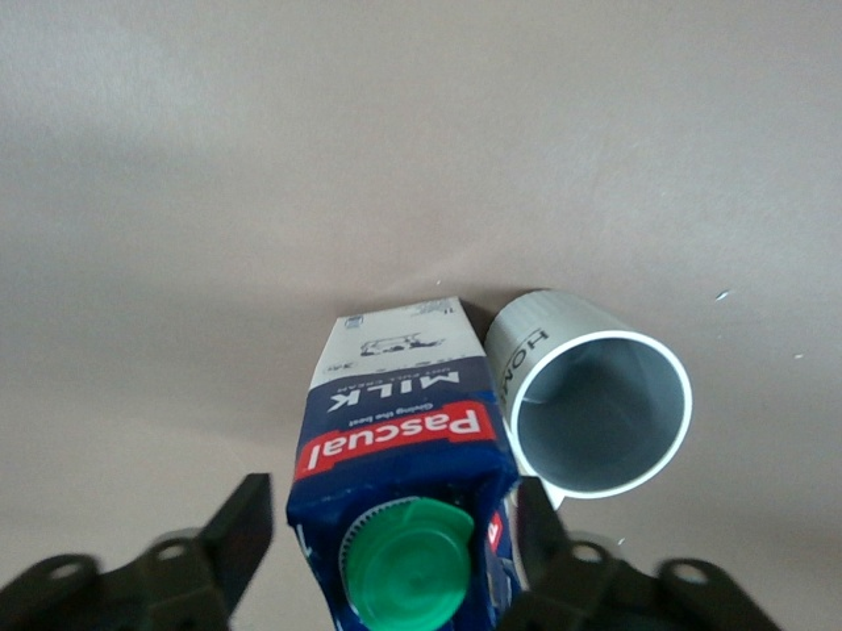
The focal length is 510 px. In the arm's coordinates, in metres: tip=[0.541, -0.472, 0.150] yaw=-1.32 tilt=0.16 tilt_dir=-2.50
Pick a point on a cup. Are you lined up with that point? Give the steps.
Cup: pixel (595, 395)
Going straight down, the gripper lands at: (393, 513)
Error right in the picture ≈ 0.118 m
Error up in the picture ≈ -0.016 m (measured in the arm's xy plane; from this camera angle, the point appears above the landing spot)
Picture right, in the arm's axes = (cos(yaw), sin(yaw)) = (cos(-1.32), sin(-1.32)) = (0.248, -0.969)
Picture up, in the arm's axes = (-sin(yaw), cos(yaw)) = (0.969, 0.248)
Move = error right × picture right + error up × picture up = 0.118 × (0.248, -0.969) + (-0.016) × (0.969, 0.248) = (0.014, -0.118) m
Target = tip + move = (0.541, -0.472) + (0.014, -0.118) = (0.555, -0.590) m
Length of the move = √(0.014² + (-0.118)²) = 0.119 m
Lined up (within 0.02 m)? 0.119 ≥ 0.02, so no
